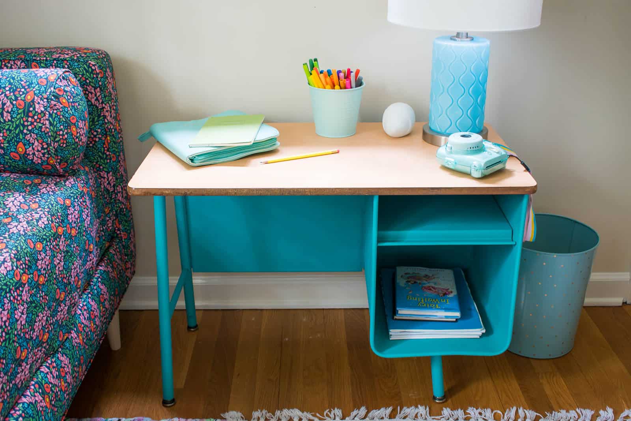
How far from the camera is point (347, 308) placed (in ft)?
6.31

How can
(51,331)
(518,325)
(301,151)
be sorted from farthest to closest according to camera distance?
1. (518,325)
2. (301,151)
3. (51,331)

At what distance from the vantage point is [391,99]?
5.47 ft

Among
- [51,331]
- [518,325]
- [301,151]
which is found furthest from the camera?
[518,325]

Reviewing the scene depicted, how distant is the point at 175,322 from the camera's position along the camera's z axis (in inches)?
72.9

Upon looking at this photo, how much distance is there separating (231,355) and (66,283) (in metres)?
0.60

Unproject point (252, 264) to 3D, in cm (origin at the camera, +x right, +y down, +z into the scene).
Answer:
(-19, 16, 173)

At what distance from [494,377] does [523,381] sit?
78mm

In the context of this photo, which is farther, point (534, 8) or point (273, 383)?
point (273, 383)

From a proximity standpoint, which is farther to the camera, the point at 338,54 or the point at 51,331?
the point at 338,54

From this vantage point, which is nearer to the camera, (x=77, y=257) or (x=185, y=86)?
(x=77, y=257)

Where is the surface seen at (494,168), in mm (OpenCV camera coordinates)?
(386, -91, 1244)

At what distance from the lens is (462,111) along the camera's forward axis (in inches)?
55.6

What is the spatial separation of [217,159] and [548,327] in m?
1.04

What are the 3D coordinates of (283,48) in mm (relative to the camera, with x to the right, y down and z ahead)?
(-89, -449, 1606)

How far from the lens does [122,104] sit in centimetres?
167

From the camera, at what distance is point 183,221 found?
1646 millimetres

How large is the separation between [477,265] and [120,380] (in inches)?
41.3

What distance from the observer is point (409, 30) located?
1584 millimetres

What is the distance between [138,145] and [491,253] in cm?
105

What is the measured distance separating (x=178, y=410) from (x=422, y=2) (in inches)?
45.7

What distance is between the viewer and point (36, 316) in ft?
3.62

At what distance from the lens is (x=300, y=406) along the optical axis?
4.98ft
